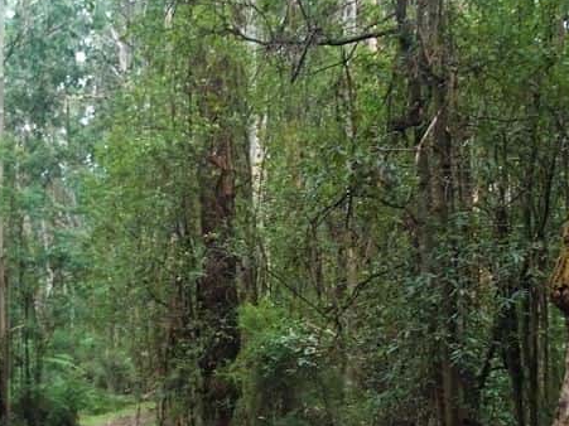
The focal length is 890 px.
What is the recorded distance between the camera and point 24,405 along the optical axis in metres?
16.8

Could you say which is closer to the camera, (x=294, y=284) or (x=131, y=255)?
(x=294, y=284)

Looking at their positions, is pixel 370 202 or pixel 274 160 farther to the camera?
pixel 274 160

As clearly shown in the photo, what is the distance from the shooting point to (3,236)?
15.2 meters

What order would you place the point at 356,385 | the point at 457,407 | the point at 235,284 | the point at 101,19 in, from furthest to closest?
the point at 101,19, the point at 235,284, the point at 356,385, the point at 457,407

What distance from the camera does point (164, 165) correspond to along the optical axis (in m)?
9.50

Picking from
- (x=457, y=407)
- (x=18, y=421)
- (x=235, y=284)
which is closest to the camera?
(x=457, y=407)

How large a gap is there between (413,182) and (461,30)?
39.1 inches

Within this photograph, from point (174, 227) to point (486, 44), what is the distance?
16.4 ft

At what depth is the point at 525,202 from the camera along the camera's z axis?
18.0 ft

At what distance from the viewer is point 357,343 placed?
6401mm

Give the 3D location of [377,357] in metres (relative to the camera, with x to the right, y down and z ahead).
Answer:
(0.65, 0.99, 6.11)

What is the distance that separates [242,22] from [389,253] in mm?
2126

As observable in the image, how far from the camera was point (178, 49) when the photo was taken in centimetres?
863

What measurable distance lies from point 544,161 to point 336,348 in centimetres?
227

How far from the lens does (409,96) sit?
5.63 meters

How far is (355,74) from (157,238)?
416 centimetres

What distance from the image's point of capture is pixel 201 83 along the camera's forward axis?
9.21 m

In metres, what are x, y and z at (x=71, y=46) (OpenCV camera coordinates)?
(-5.37, -4.23, 22.69)

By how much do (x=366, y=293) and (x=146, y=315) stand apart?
478 centimetres

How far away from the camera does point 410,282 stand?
5433mm

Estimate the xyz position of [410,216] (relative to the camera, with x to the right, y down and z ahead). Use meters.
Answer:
(0.79, 0.02, 5.51)

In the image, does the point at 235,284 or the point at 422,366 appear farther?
the point at 235,284
